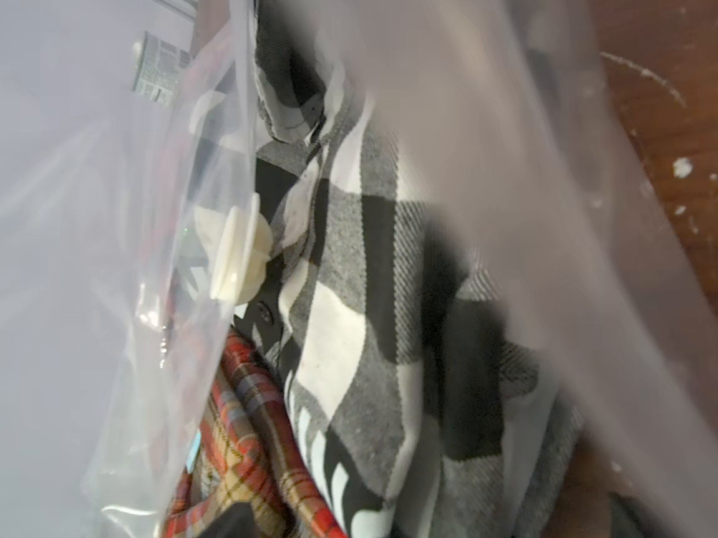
What's the distance from my viewpoint to the point at (47, 101), in m? Return JSON. Answer: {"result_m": 0.626}
What's the distance from my viewpoint to the point at (85, 106), in m? Return JSON. Answer: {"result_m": 0.648}
What's the distance from my viewpoint to the point at (359, 257), in m? Return JSON. Answer: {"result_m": 0.120}
What's the distance from my viewpoint to the point at (647, 191), in m? Return JSON. Answer: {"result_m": 0.118}
What's the distance from my viewpoint to the point at (607, 37), in m? Return JSON. Answer: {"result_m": 0.142}
What's the distance from my viewpoint to the point at (88, 512), in m? Return JSON. Answer: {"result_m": 0.627}
How far is the point at (605, 534) from where the picture was taken, in m? Return JSON. Answer: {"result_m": 0.074}
Can you estimate how far the point at (47, 101) is from the point at (605, 534), in m? Return JSON. Answer: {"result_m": 0.767}
